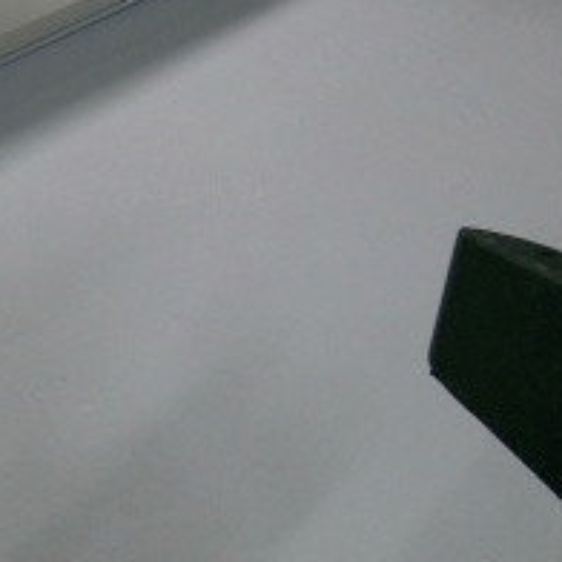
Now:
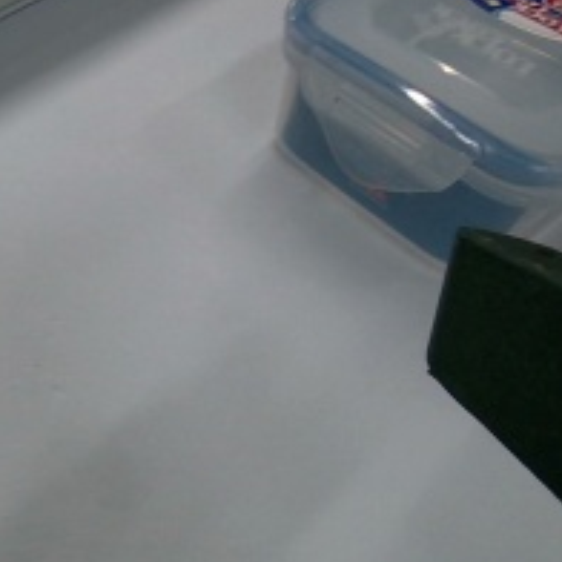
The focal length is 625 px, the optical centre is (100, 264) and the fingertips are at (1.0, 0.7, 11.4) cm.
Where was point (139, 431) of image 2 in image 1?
[155, 440]
